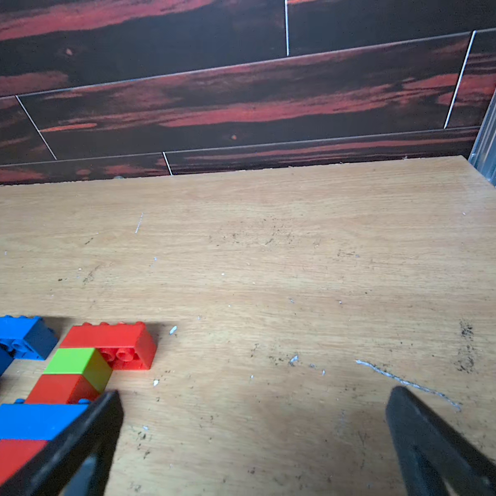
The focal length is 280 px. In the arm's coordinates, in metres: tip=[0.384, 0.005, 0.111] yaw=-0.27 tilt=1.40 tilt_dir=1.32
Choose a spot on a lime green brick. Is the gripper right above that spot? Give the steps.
Lime green brick: pixel (77, 361)
Where the gripper would land: below the image
Error right in the image ≈ -0.133 m
Error up in the image ≈ 0.069 m
Image right, in the arm's axes = (cos(yaw), sin(yaw)) = (cos(-0.27), sin(-0.27)) = (0.964, -0.267)
Image up, in the arm's axes = (-sin(yaw), cos(yaw)) = (0.267, 0.964)
Move = error right × image right + error up × image up = -0.133 × (0.964, -0.267) + 0.069 × (0.267, 0.964) = (-0.110, 0.102) m
Goal = tip + move = (0.384, 0.005) + (-0.110, 0.102) = (0.274, 0.107) m
Distance to move = √((-0.110)² + 0.102²) = 0.150 m
Lined up (within 0.02 m)? 0.150 ≥ 0.02, so no
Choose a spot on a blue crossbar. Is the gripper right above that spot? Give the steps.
Blue crossbar: pixel (30, 420)
Where the gripper would land: below the image
Error right in the image ≈ -0.146 m
Error up in the image ≈ 0.032 m
Image right, in the arm's axes = (cos(yaw), sin(yaw)) = (cos(-0.27), sin(-0.27)) = (0.964, -0.267)
Image up, in the arm's axes = (-sin(yaw), cos(yaw)) = (0.267, 0.964)
Move = error right × image right + error up × image up = -0.146 × (0.964, -0.267) + 0.032 × (0.267, 0.964) = (-0.132, 0.070) m
Goal = tip + move = (0.384, 0.005) + (-0.132, 0.070) = (0.252, 0.075) m
Distance to move = √((-0.132)² + 0.070²) = 0.149 m
Lined up (within 0.02 m)? 0.149 ≥ 0.02, so no
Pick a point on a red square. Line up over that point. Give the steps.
Red square: pixel (56, 389)
Where the gripper would land: below the image
Error right in the image ≈ -0.140 m
Error up in the image ≈ 0.051 m
Image right, in the arm's axes = (cos(yaw), sin(yaw)) = (cos(-0.27), sin(-0.27)) = (0.964, -0.267)
Image up, in the arm's axes = (-sin(yaw), cos(yaw)) = (0.267, 0.964)
Move = error right × image right + error up × image up = -0.140 × (0.964, -0.267) + 0.051 × (0.267, 0.964) = (-0.121, 0.087) m
Goal = tip + move = (0.384, 0.005) + (-0.121, 0.087) = (0.263, 0.092) m
Distance to move = √((-0.121)² + 0.087²) = 0.149 m
Lined up to begin with (within 0.02 m)? 0.149 ≥ 0.02, so no
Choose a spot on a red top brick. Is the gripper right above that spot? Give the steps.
Red top brick: pixel (111, 339)
Where the gripper would land: below the image
Error right in the image ≈ -0.113 m
Error up in the image ≈ 0.084 m
Image right, in the arm's axes = (cos(yaw), sin(yaw)) = (cos(-0.27), sin(-0.27)) = (0.964, -0.267)
Image up, in the arm's axes = (-sin(yaw), cos(yaw)) = (0.267, 0.964)
Move = error right × image right + error up × image up = -0.113 × (0.964, -0.267) + 0.084 × (0.267, 0.964) = (-0.087, 0.111) m
Goal = tip + move = (0.384, 0.005) + (-0.087, 0.111) = (0.297, 0.116) m
Distance to move = √((-0.087)² + 0.111²) = 0.141 m
Lined up (within 0.02 m)? 0.141 ≥ 0.02, so no
